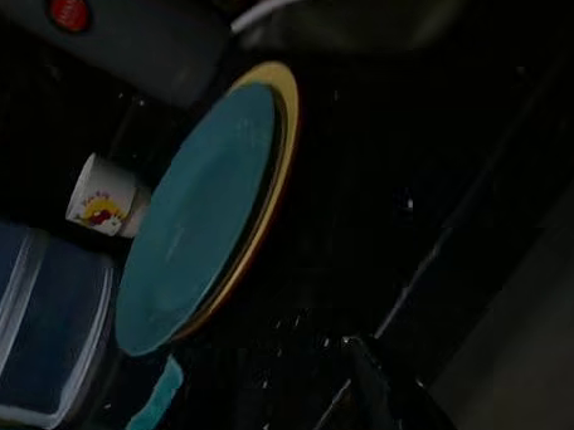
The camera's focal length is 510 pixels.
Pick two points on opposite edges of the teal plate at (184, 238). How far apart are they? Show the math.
True span ≈ 20.1 cm
Opposite edges: (128, 352), (262, 84)
Span in pixels = √((262 − 128)² + (352 − 84)²) = 300 px
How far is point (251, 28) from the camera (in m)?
0.547
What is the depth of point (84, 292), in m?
0.581
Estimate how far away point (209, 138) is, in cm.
42.1
